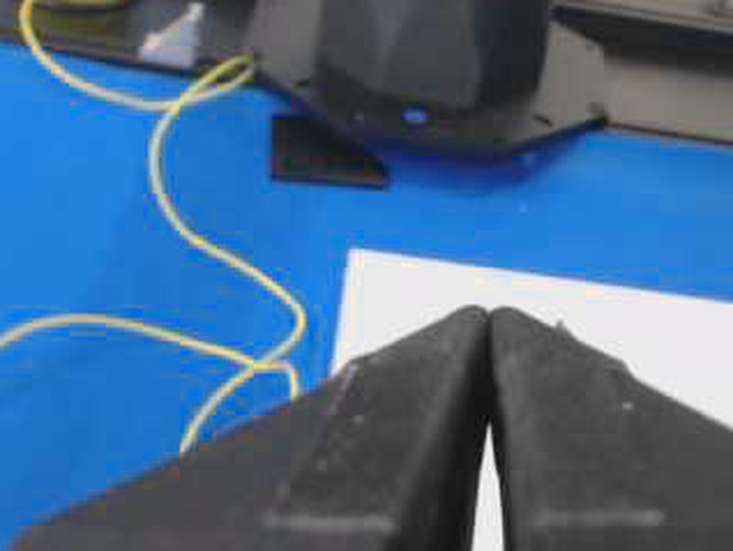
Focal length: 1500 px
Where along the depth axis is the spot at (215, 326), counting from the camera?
Around 23.0 in.
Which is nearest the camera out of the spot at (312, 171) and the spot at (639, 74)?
The spot at (312, 171).
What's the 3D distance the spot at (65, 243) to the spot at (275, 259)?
Around 3.4 in.
